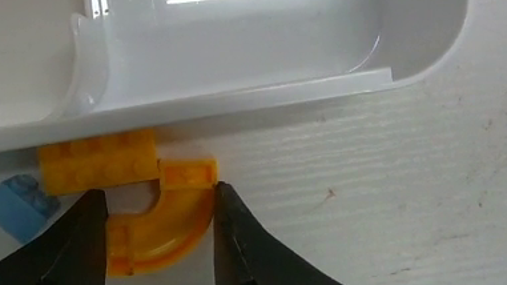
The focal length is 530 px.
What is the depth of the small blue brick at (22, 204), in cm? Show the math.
True span: about 1.5 cm
Edge pixels: (2, 226), (40, 186)
Span in pixels = sqrt((40 - 2)^2 + (226 - 186)^2) = 55 px
Distance = focal length * true span / span in pixels = 530 * 1.5 / 55 = 14.5 cm
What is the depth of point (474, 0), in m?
0.145
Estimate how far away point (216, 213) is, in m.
0.142
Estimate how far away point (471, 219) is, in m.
0.150
